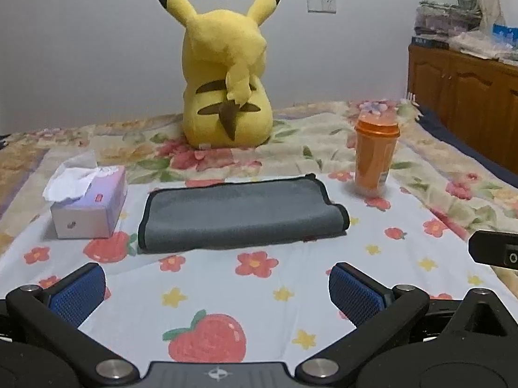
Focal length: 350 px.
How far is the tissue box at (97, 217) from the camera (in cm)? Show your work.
True size: about 7.5 cm
Edges: (86, 191), (106, 237)
Size in the image = sqrt((106 - 86)^2 + (237 - 191)^2) = 50 px
Distance from the camera = focal length * true size / size in the image = 350 * 7.5 / 50 = 52.5 cm
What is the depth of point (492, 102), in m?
1.182
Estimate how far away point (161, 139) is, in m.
0.972
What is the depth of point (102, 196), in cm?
49.7
